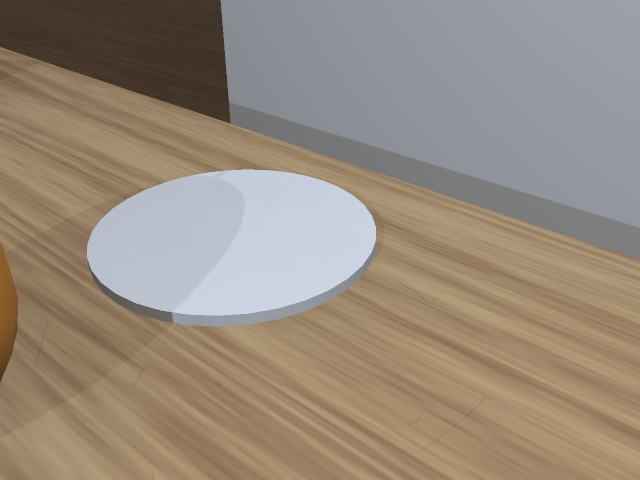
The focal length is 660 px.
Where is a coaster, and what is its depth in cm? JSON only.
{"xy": [231, 247], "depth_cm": 22.5}
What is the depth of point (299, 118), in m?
0.775
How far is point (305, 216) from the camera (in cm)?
24.3
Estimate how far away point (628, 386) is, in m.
0.171
